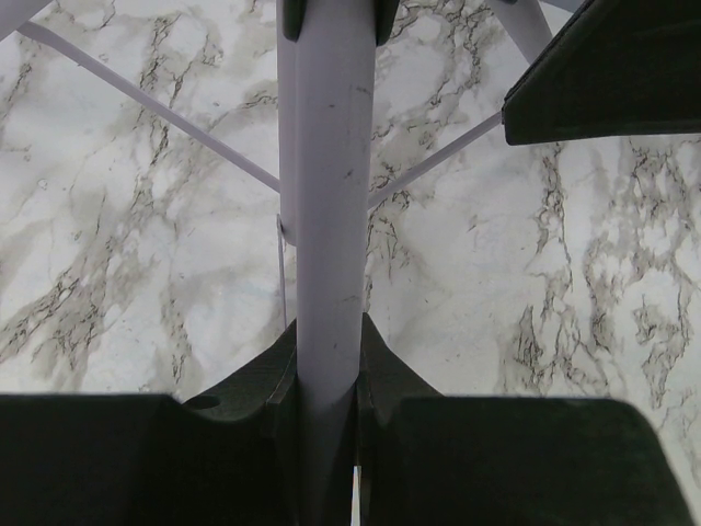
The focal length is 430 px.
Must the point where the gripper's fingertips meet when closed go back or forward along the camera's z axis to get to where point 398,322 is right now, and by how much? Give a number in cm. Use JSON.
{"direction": "forward", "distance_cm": 11.6}

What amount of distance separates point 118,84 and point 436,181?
228mm

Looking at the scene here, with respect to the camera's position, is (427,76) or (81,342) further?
(427,76)

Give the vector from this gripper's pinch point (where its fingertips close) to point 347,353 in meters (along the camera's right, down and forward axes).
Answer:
(0.005, -0.002, -0.062)

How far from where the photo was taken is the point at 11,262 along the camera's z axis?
0.789ft

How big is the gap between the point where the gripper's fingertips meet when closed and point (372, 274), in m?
0.126

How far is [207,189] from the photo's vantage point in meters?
0.275

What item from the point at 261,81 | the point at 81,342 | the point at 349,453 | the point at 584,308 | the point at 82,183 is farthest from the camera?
the point at 261,81

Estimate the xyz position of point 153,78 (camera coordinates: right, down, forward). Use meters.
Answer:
(-0.140, -0.132, 0.297)

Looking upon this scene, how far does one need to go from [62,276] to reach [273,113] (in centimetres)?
16.9

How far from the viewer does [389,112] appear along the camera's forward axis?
319mm

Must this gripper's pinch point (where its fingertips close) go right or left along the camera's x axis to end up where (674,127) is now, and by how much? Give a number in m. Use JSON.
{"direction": "right", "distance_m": 0.090}

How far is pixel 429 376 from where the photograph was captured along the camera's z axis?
257mm

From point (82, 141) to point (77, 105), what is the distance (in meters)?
0.029

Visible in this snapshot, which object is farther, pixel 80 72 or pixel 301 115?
pixel 80 72

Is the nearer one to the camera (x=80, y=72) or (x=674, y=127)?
(x=674, y=127)

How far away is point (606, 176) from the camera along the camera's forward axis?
0.331 meters

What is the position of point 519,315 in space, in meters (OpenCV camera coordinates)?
(0.108, 0.031, 0.280)

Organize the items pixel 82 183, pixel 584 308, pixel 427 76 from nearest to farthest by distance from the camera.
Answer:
1. pixel 82 183
2. pixel 584 308
3. pixel 427 76

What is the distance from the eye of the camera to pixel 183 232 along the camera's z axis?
0.262 metres

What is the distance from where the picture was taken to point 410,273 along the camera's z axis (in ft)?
0.911

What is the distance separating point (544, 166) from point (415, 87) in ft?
0.381

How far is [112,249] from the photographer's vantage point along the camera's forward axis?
252 millimetres

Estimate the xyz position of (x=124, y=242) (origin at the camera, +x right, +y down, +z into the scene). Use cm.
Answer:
(-13.7, -1.5, 25.5)

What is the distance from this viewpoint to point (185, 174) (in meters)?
0.276

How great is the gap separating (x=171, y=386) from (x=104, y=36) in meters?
0.252

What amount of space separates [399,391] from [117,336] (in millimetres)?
210
